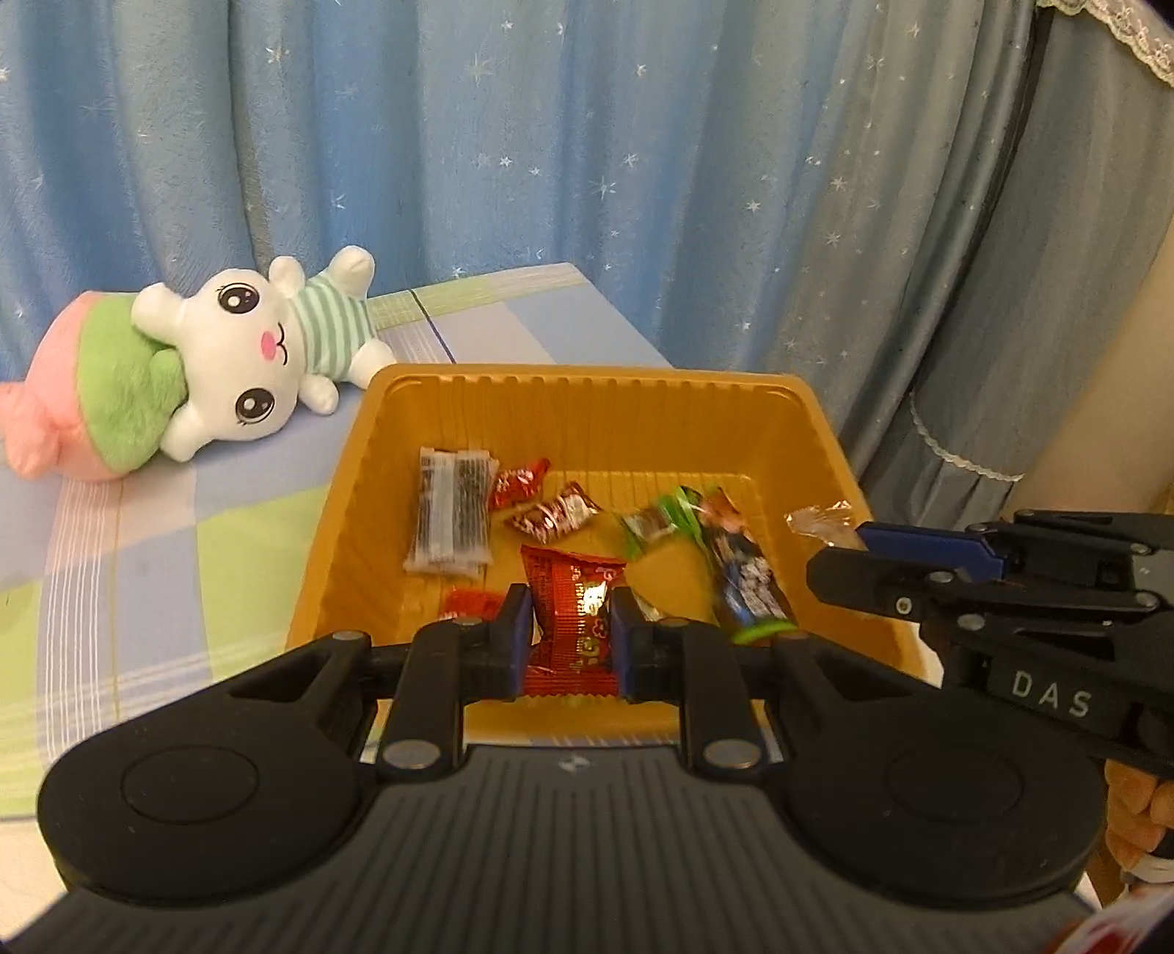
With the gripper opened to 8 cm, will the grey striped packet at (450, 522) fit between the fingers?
Yes.
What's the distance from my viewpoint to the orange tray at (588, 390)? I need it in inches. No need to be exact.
13 in.
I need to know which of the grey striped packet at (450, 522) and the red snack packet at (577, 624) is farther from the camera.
The grey striped packet.
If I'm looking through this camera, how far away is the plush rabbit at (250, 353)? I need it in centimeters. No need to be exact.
31 cm.
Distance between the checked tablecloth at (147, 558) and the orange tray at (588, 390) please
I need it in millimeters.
312 mm.
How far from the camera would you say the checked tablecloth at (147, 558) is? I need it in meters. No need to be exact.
0.28 m.
